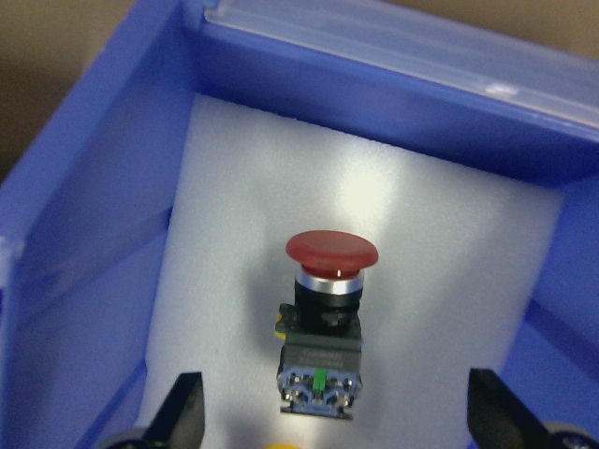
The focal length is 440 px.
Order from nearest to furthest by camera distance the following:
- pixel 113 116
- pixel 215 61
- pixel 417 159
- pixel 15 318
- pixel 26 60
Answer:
pixel 15 318 < pixel 113 116 < pixel 215 61 < pixel 417 159 < pixel 26 60

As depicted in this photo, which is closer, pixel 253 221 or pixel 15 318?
pixel 15 318

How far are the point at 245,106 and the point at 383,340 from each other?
15.6cm

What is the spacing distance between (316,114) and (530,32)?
0.487 feet

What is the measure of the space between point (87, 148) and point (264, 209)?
0.12 m

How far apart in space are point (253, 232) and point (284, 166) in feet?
0.14

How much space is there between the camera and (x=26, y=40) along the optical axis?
0.875 ft

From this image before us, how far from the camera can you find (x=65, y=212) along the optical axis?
0.14 meters

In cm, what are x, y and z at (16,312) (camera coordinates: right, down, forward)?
(-8.0, 2.5, 12.2)

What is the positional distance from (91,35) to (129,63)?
5.46 inches

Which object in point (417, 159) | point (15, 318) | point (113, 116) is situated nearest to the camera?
point (15, 318)

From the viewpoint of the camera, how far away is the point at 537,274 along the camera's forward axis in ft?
0.81

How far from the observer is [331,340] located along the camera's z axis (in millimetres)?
213

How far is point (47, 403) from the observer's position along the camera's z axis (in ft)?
0.51

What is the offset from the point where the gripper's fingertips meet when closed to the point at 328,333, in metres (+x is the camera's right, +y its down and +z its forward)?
(0.001, -0.004, 0.055)

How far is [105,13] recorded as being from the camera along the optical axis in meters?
0.26

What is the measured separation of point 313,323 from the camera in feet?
0.71

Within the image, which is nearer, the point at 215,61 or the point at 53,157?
the point at 53,157

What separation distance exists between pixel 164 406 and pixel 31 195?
0.232 feet

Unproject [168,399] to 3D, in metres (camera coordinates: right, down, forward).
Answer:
(-0.039, 0.051, 0.127)

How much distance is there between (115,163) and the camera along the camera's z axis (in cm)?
16.2

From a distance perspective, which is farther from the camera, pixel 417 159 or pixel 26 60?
pixel 26 60

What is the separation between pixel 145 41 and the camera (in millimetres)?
166

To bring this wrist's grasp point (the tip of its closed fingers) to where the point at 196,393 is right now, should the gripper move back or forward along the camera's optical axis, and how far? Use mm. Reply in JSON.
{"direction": "back", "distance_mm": 23}

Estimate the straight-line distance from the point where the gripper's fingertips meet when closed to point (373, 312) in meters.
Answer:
0.10

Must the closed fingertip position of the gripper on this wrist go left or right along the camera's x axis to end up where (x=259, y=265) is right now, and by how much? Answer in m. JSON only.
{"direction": "left", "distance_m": 0.036}

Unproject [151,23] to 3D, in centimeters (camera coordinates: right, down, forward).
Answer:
(-5.9, -7.9, 17.2)
